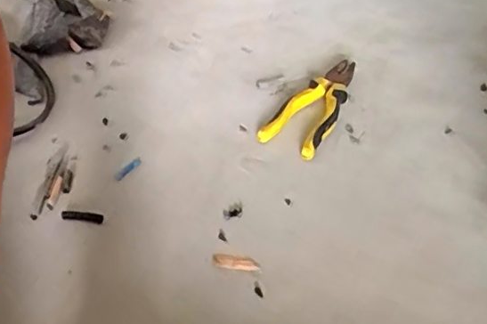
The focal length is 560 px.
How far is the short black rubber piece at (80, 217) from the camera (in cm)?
55.4
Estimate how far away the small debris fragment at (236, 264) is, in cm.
51.2
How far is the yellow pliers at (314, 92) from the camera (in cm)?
69.0
